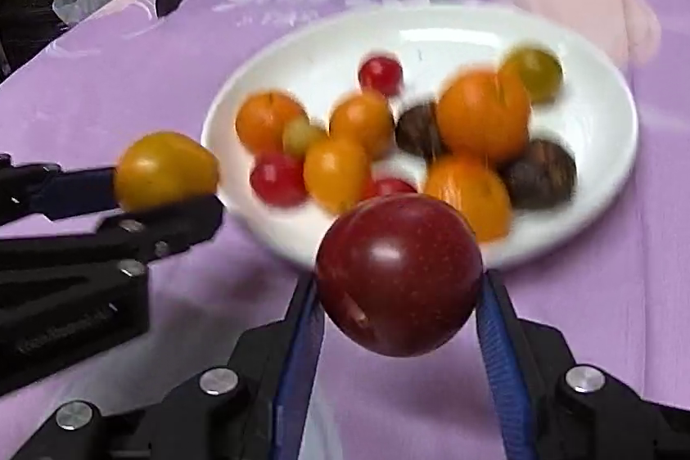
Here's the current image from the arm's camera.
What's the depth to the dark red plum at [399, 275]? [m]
0.103 m
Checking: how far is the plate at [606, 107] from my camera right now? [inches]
11.2 in
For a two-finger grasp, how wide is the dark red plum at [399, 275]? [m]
0.037 m
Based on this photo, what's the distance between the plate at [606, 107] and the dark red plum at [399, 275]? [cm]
22.6 cm
